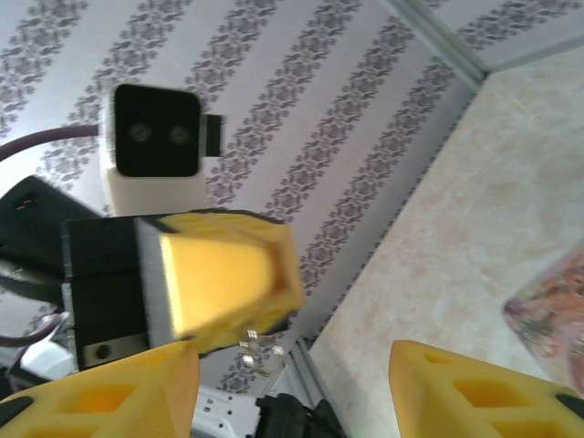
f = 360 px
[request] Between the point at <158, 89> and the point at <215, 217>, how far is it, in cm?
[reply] 6.6
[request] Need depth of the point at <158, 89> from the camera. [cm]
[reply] 16.2
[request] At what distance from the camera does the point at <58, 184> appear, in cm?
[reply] 67.6
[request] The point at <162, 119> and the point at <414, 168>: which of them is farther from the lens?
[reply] point at <414, 168>
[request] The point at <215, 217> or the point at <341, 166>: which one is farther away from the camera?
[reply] point at <341, 166>
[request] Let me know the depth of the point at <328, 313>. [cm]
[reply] 83.9
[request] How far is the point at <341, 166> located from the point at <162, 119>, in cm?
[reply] 65.6
